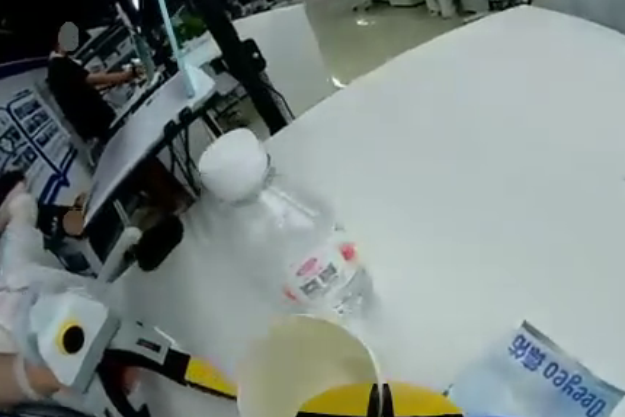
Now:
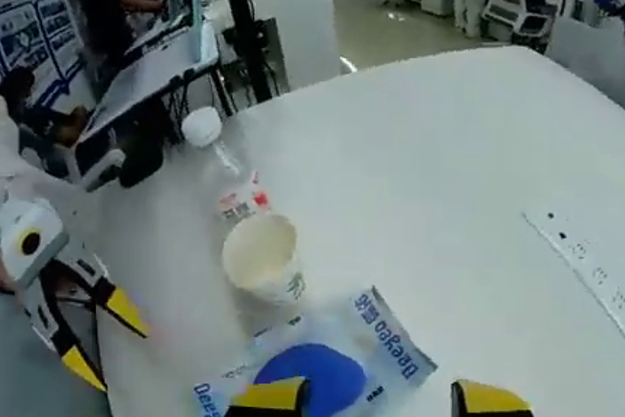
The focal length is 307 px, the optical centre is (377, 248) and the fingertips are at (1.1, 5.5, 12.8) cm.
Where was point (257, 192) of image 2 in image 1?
[344, 243]
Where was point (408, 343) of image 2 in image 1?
[590, 379]
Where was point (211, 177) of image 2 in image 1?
[262, 240]
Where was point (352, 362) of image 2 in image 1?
out of view
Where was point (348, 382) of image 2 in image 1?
out of view
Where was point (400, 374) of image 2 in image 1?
[584, 416]
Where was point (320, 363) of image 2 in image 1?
out of view
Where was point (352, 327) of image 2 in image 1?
[515, 381]
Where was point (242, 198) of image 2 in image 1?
[325, 260]
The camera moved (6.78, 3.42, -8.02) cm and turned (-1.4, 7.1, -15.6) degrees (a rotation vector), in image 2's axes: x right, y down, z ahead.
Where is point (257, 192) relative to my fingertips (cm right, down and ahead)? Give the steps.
Match in image 1: (344, 243)
Lens distortion: too large to triangulate
Depth ≈ 25.8 cm
Right of the camera ≈ -10.8 cm
Down from the camera ≈ -5.0 cm
Offset = (right, down, depth) - fingertips = (-10.8, -5.0, 25.8) - (1.1, 5.5, 12.8) = (-11.9, -10.5, 13.0) cm
Between the fingers? no
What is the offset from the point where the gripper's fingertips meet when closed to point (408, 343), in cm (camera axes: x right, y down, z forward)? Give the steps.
Match in image 1: (590, 379)
Lens distortion: too large to triangulate
Depth ≈ 24.9 cm
Right of the camera ≈ 2.6 cm
Down from the camera ≈ 8.1 cm
Offset = (right, down, depth) - fingertips = (2.6, 8.1, 24.9) - (1.1, 5.5, 12.8) = (1.5, 2.6, 12.1) cm
Between the fingers? no
